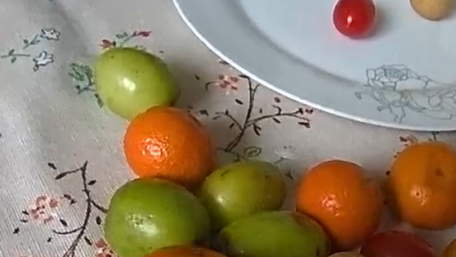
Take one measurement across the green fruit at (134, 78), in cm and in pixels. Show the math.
Physical span ≈ 3.0 cm
Opposite edges: (95, 92), (167, 67)
Apparent span = √((167 - 95)² + (92 - 67)²) = 76 px
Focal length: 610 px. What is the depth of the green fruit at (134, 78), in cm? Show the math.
Distance from the camera = focal length × physical span / apparent span = 610 × 3.0 / 76 = 24.1 cm
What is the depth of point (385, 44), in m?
0.293
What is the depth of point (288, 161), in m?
0.236
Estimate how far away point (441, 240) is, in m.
0.211
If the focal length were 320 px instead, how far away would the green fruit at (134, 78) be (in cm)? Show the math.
Distance from the camera = focal length × physical span / apparent span = 320 × 3.0 / 76 = 12.6 cm
